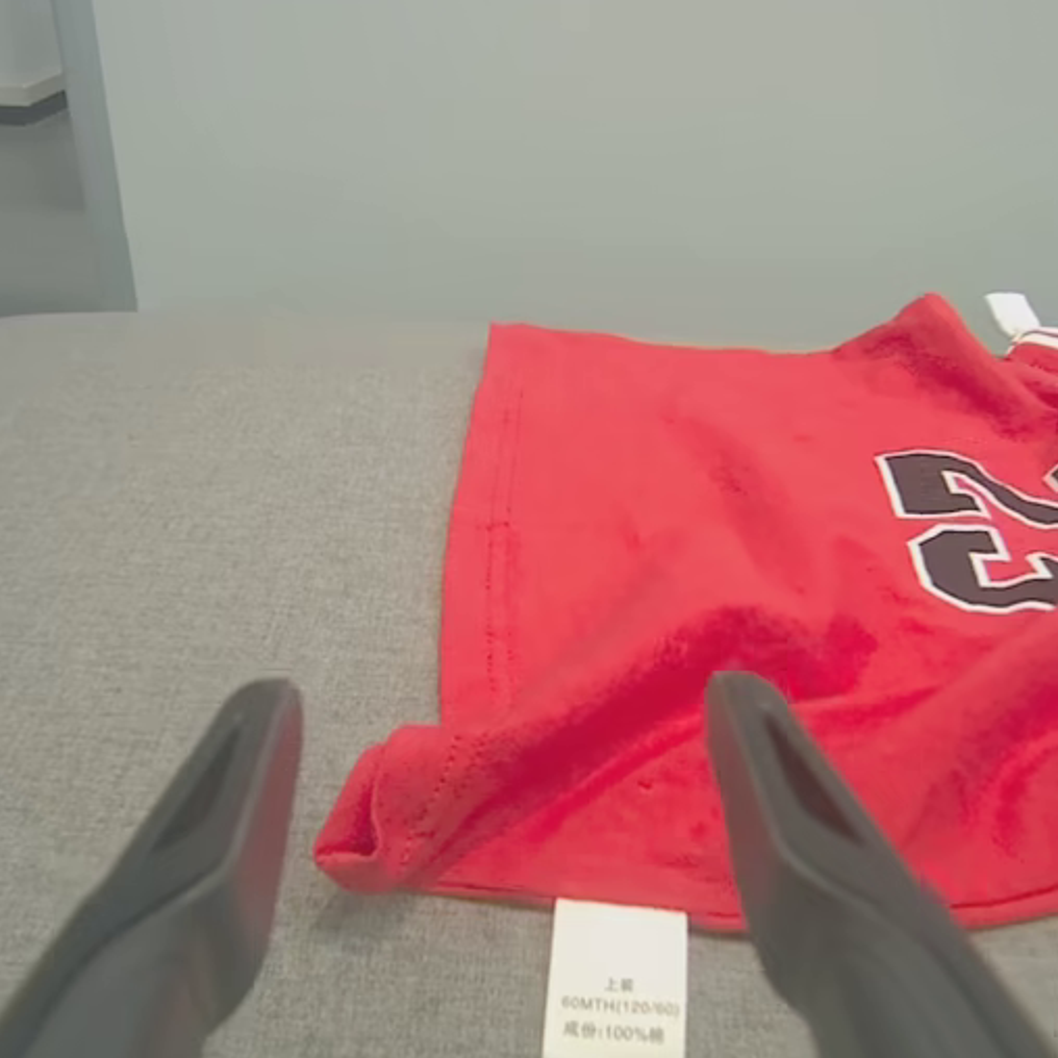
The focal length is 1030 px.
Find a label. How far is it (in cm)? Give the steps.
Position in the image: (617, 954)
Endpoints: (548, 984), (684, 997)
Span in pixels = sqrt((684 - 548)**2 + (997 - 984)**2) = 137 px
True span ~ 2.6 cm
Depth = focal length * true span / span in pixels = 1030 * 2.6 / 137 = 19.5 cm
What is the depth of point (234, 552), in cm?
30.0
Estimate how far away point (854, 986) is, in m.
0.072
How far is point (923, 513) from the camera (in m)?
0.321
